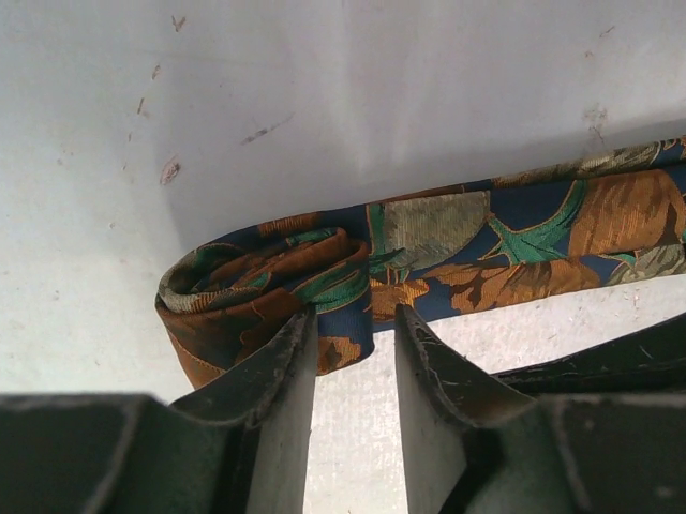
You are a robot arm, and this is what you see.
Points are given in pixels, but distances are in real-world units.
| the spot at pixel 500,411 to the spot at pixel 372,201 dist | 0.109 m |
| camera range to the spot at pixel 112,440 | 0.034 m |
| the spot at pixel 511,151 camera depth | 0.167 m |
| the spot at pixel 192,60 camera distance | 0.139 m |
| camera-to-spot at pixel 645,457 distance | 0.031 m |
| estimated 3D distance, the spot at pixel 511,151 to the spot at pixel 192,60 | 0.112 m |
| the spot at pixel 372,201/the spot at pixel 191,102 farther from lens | the spot at pixel 372,201 |
